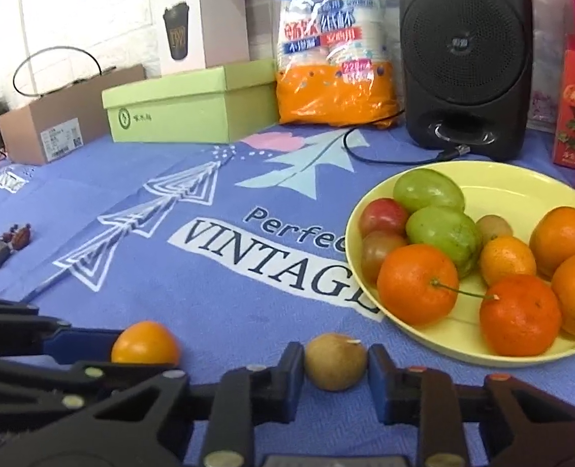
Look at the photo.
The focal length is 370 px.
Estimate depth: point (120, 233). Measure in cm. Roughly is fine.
Approximately 30 centimeters.
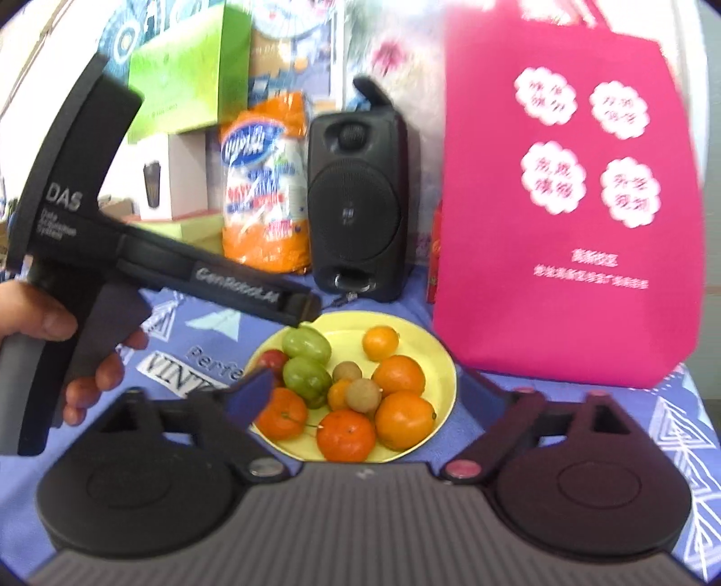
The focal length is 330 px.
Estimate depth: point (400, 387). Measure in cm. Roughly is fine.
Approximately 25 centimeters.
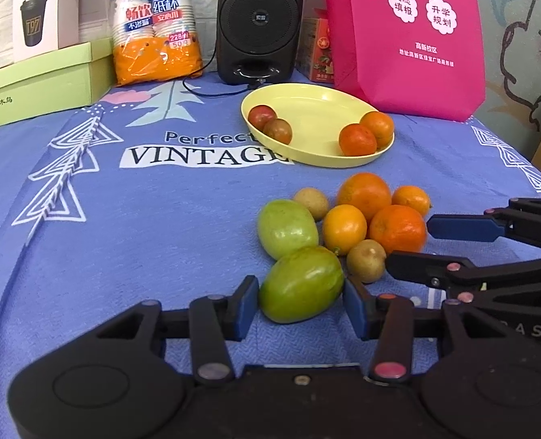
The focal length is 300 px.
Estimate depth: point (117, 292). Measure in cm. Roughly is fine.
Approximately 17 centimeters.
